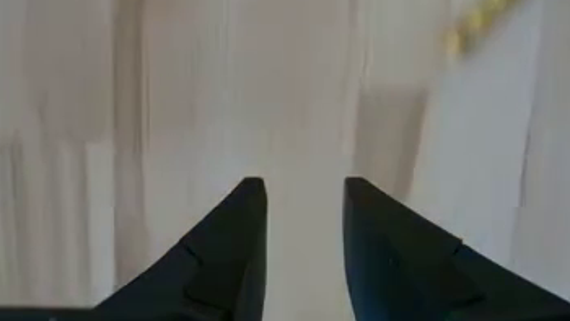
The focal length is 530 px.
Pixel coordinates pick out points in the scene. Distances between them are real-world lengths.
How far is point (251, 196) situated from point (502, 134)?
0.573ft

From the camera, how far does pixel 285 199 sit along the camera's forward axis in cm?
21.5

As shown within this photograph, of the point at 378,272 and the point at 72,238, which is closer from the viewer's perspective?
the point at 378,272

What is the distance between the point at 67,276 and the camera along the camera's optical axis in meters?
0.199

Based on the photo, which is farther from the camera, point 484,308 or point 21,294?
point 21,294

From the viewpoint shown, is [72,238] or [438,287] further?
[72,238]

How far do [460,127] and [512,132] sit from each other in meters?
0.027

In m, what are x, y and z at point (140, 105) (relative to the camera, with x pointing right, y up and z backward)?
(-0.052, 0.020, -0.188)

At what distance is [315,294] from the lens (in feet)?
0.759

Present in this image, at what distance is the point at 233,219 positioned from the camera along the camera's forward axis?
84 mm

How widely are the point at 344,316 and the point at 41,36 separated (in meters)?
0.168

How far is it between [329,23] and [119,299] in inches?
6.23

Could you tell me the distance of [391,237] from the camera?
79 mm

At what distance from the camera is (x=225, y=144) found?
0.202 metres

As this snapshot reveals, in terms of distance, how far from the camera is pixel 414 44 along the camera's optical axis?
0.695ft

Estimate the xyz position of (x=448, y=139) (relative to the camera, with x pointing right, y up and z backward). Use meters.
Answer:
(0.070, 0.009, -0.229)

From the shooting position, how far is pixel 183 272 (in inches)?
2.63

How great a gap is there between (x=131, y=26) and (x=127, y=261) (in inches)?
3.50

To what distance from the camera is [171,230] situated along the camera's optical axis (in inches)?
8.08

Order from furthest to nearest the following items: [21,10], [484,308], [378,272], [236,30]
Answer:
[236,30], [21,10], [378,272], [484,308]

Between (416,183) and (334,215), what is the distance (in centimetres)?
3.8

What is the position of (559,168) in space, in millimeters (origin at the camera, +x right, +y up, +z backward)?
(126, -3, -249)

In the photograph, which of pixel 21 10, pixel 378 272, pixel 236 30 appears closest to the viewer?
pixel 378 272
